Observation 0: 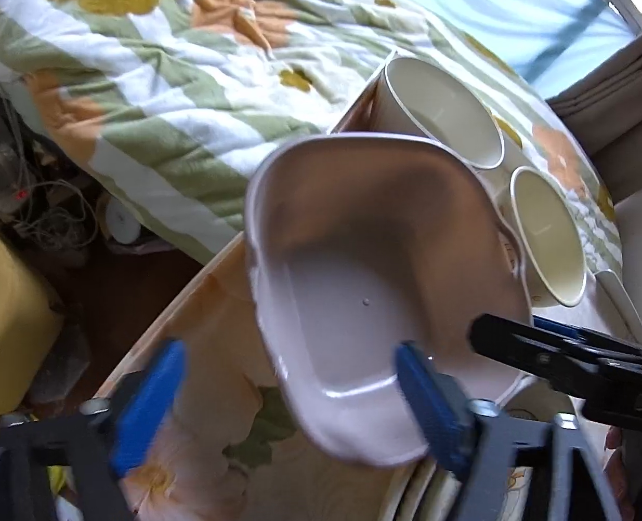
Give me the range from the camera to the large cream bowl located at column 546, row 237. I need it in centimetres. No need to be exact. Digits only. 25
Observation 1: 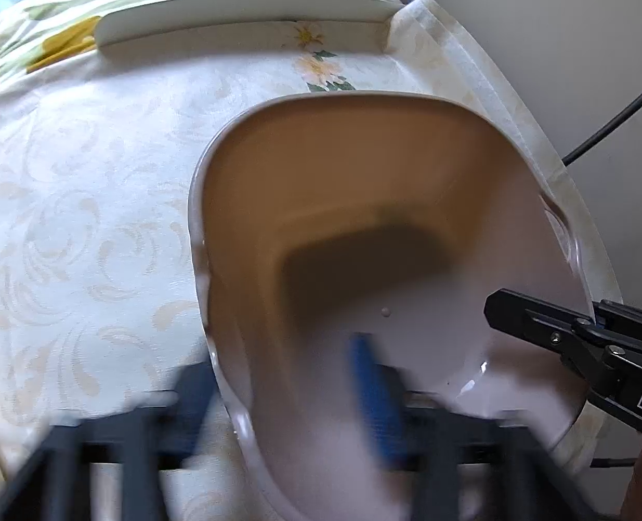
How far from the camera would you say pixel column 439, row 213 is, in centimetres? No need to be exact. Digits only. 18
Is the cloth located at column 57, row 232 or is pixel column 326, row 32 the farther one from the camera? pixel column 326, row 32
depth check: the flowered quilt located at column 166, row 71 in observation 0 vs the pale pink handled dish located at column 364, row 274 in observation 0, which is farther flowered quilt
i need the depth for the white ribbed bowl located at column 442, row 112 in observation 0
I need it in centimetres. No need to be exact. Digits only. 26
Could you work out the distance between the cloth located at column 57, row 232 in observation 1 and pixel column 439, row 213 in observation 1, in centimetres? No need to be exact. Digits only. 21
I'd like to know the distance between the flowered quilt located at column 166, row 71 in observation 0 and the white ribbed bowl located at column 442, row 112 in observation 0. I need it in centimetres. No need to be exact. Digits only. 46
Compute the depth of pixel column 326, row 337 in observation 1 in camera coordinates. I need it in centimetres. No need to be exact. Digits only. 14
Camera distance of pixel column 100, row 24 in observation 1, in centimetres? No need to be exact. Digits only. 15
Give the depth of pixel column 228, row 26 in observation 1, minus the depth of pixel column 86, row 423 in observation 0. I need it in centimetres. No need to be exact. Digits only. 14
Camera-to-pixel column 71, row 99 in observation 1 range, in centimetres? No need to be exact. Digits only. 15
